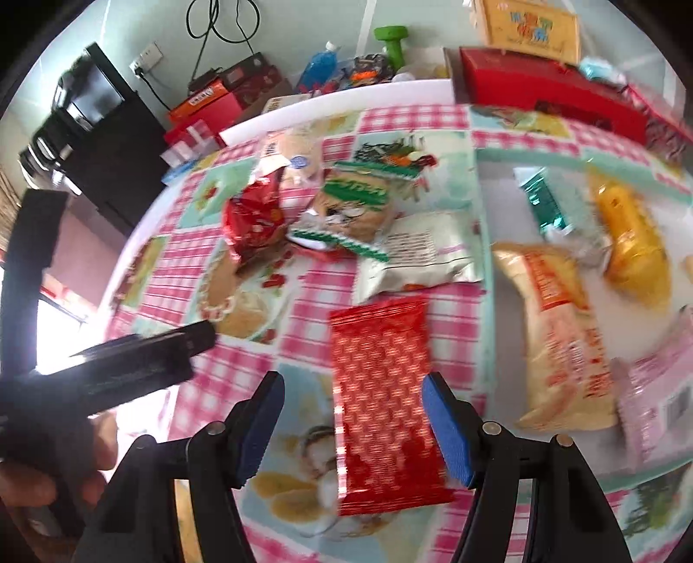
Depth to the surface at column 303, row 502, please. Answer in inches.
4.9
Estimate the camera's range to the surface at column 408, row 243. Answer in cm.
16.3
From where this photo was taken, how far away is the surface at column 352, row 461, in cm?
12.3
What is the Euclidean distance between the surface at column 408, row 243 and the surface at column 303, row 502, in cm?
17.3
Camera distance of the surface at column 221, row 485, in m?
0.047
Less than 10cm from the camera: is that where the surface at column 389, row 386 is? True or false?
False.
